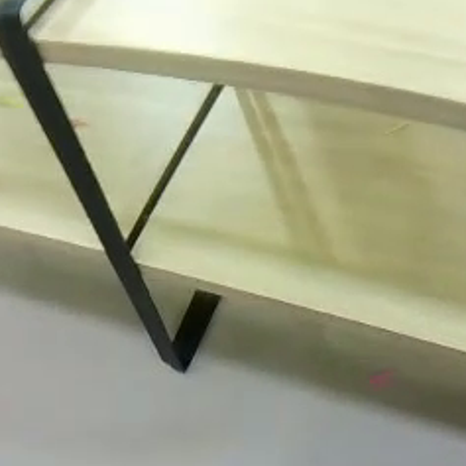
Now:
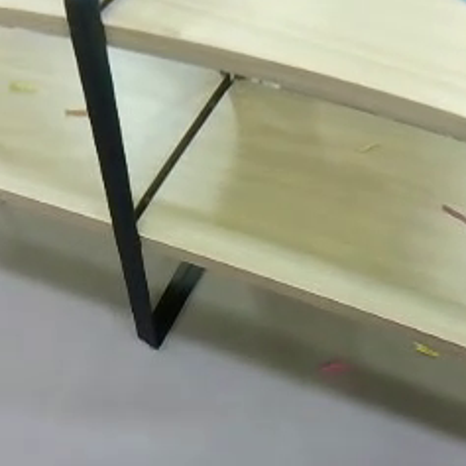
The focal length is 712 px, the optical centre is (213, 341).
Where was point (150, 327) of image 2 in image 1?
[170, 349]
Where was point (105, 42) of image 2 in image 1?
[40, 59]
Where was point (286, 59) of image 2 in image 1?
[250, 56]
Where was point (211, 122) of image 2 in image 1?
[213, 120]
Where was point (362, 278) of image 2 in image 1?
[393, 292]
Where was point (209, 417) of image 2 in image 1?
[244, 447]
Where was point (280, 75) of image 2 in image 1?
[246, 77]
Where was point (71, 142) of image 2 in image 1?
hidden
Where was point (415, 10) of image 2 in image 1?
out of view
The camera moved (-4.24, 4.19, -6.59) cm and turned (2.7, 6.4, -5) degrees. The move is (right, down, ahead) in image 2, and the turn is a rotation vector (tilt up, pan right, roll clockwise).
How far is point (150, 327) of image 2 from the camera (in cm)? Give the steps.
Match in image 1: (170, 349)
Lens distortion: small
With the camera's turn undone = (170, 349) rotated by (-2.7, -6.4, 5) degrees = (87, 376)
Shift in x = 87 - 150 = -63 px
Pixels from centre = 87 - 213 = -126 px
Depth = (focal length * move right - pixels from centre * move ahead) / shift = (712 * (-4.24) - (-126) * (-6.59)) / (-63) = (-3018.88 - 830.34) / (-63) = -3849.22 / (-63) = 61.1 cm
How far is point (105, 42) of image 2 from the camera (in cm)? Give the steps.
Match in image 1: (40, 59)
Lens distortion: too large to triangulate
Depth by eye ~ 36.7 cm
